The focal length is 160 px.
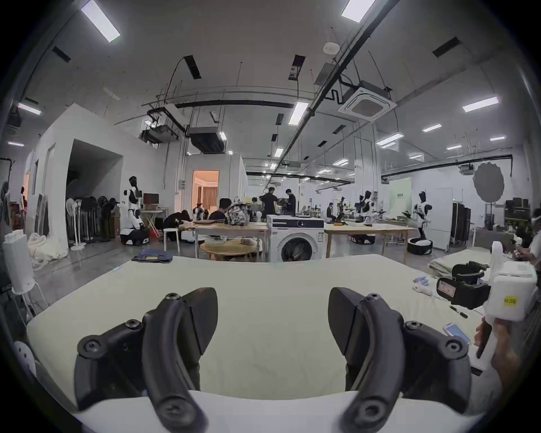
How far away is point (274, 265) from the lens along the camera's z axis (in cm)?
109.3

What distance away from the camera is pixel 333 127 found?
23.548 feet

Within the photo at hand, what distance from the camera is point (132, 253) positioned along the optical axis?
2.350m

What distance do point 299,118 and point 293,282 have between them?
4.401 m

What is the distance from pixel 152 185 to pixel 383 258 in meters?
6.649

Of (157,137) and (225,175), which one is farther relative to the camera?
(225,175)

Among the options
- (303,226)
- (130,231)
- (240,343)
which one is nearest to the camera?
(240,343)

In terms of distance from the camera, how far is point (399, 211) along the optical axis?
412.0 cm

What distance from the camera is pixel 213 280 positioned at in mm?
779

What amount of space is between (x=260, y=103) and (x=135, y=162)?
14.145 ft

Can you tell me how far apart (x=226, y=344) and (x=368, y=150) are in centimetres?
811.6

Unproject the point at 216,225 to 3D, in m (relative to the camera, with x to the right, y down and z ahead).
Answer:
(-0.622, 0.094, 1.770)

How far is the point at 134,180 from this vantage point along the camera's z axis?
108.50 inches

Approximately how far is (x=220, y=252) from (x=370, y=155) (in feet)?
24.414

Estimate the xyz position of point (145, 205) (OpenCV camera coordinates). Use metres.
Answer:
(-3.994, -0.385, 4.089)

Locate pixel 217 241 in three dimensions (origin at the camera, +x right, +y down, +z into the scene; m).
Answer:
(-0.752, 0.346, 2.162)

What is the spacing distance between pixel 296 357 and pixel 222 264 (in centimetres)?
81.4

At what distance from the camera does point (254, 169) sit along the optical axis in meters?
8.991

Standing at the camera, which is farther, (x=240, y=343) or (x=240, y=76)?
(x=240, y=76)

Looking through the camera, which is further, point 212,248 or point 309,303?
point 212,248

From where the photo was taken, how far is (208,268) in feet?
3.080

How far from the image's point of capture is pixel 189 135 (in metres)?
4.615

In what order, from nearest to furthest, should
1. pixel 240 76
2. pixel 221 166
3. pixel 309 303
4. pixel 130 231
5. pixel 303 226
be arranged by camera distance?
1. pixel 309 303
2. pixel 303 226
3. pixel 130 231
4. pixel 240 76
5. pixel 221 166
